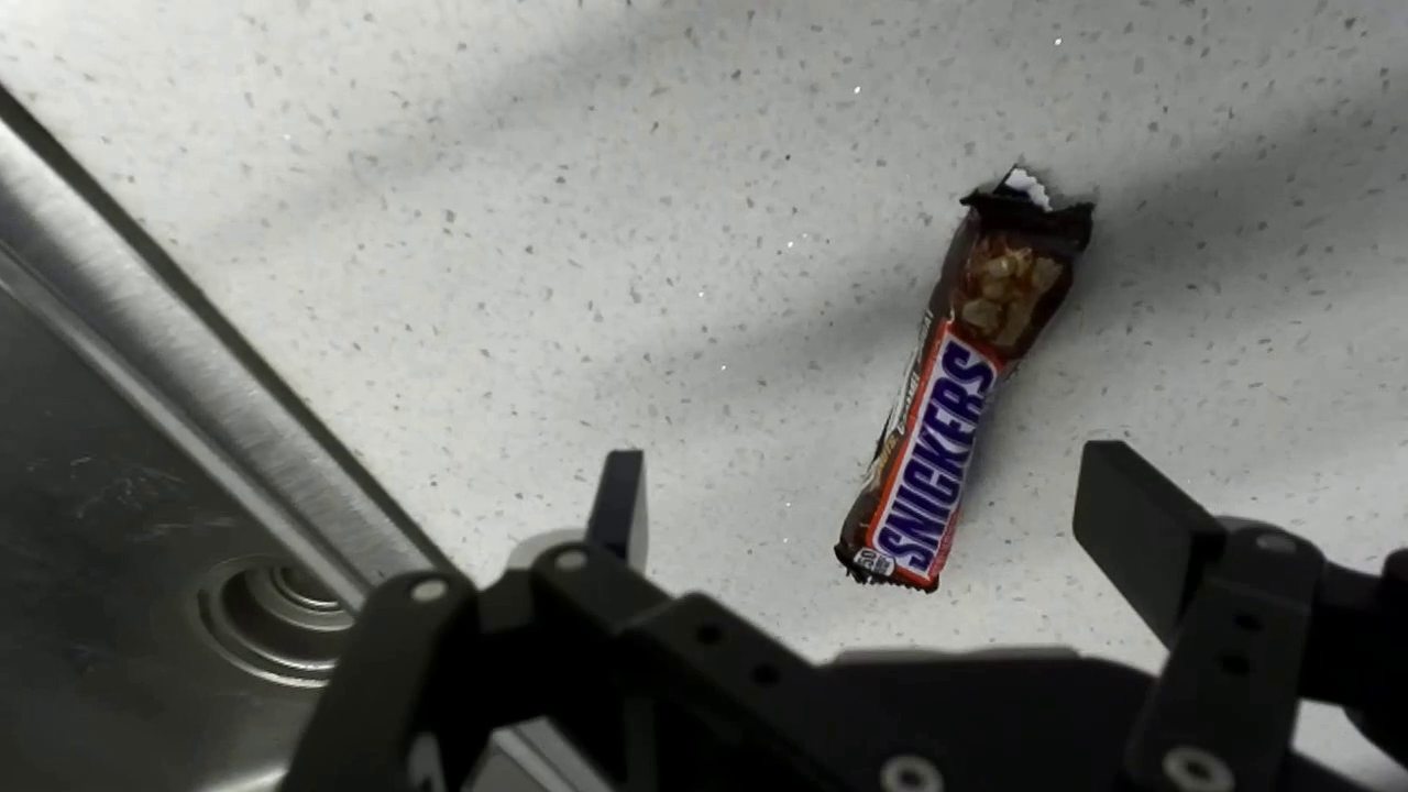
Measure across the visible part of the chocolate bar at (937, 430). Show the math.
Real size ≈ 12.5 cm
Endpoints: (874, 581), (1040, 184)
Size in pixels = √((1040 − 874)² + (581 − 184)²) = 430 px
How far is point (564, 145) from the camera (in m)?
0.200
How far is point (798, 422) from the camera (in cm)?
24.8
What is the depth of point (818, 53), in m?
0.189
